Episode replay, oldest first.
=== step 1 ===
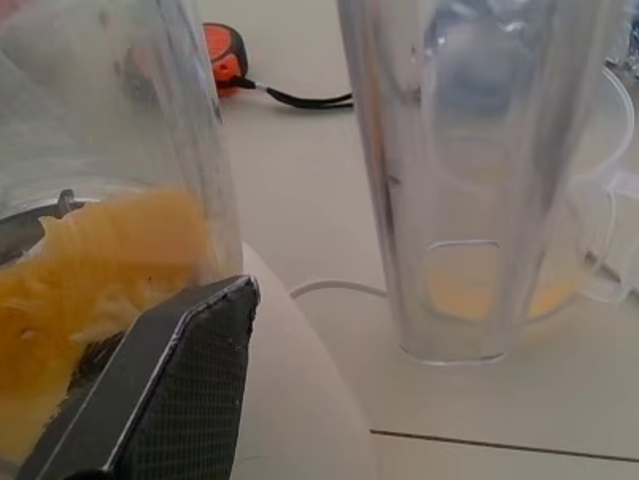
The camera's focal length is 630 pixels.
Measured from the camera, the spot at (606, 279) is 31 cm away.
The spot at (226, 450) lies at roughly 8 cm from the camera.
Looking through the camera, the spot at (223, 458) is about 8 cm away.
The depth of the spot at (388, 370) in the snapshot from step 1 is 29 cm.
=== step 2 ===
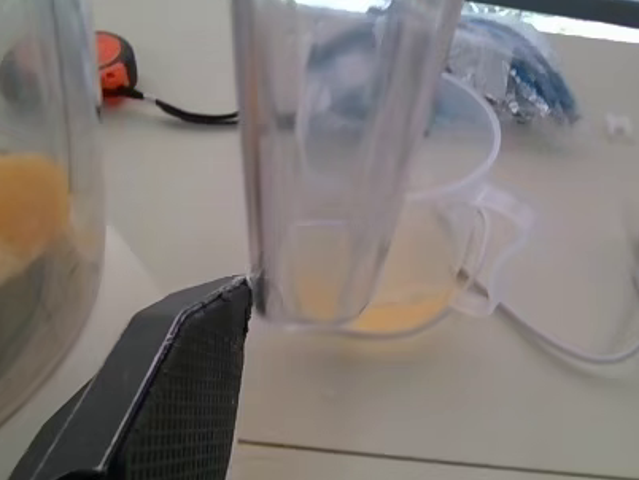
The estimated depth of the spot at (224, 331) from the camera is 9 cm.
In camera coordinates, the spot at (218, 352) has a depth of 9 cm.
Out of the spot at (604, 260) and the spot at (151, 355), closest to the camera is the spot at (151, 355).
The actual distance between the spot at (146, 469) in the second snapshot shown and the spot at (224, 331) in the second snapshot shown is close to 3 cm.
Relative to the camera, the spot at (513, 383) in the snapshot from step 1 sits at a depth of 28 cm.
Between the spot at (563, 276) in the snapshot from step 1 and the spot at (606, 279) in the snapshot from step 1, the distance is 3 cm.
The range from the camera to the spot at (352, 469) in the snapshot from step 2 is 27 cm.
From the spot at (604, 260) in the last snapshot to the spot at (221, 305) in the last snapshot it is 32 cm.
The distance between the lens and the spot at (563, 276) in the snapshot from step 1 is 29 cm.
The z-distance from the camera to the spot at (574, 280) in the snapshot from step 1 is 29 cm.
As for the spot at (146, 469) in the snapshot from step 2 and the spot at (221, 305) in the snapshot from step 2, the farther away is the spot at (221, 305) in the snapshot from step 2.
